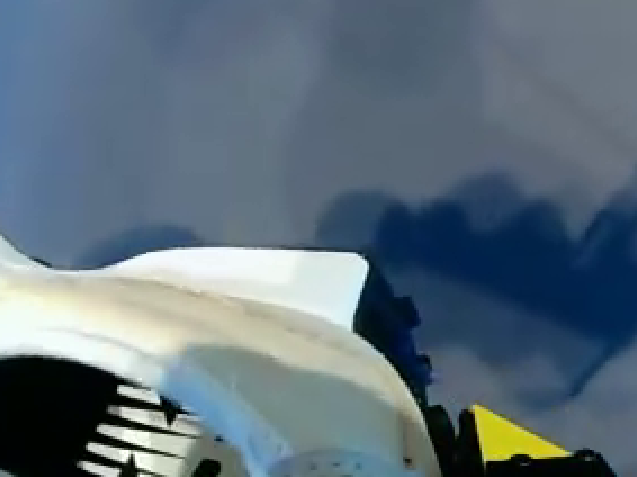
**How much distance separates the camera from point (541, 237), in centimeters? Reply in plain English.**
About 32.8 centimeters from the camera.

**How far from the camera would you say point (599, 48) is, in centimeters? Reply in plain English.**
Maybe 32.2 centimeters.

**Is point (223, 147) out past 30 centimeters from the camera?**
Yes.

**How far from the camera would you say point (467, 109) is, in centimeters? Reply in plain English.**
Depth: 34.2 centimeters.

